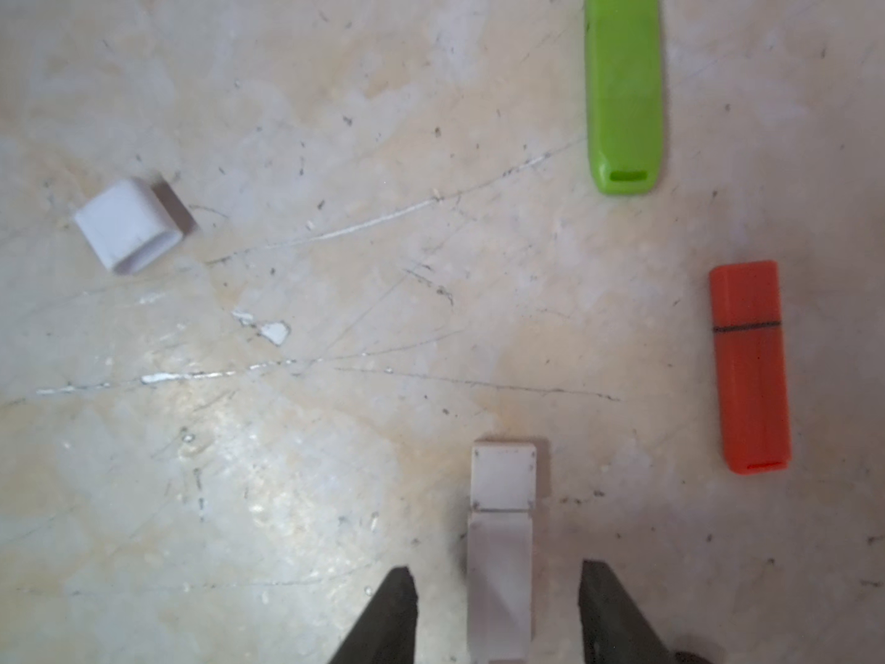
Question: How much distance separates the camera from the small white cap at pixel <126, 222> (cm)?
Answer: 10.6

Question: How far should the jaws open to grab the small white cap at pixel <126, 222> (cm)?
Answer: 2.0

